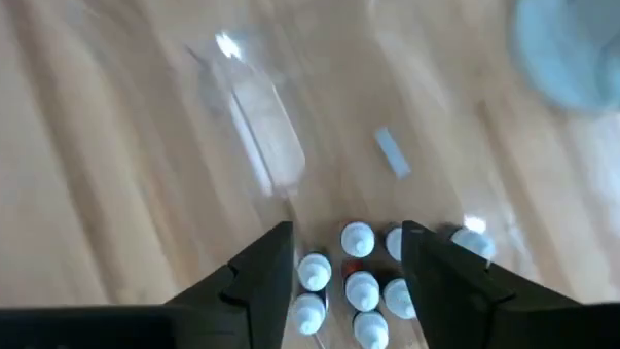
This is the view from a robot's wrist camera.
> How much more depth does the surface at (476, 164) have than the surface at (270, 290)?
13.7 cm
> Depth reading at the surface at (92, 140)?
21.8 cm
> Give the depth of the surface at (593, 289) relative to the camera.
20.6 cm
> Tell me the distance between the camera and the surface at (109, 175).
21.7 cm
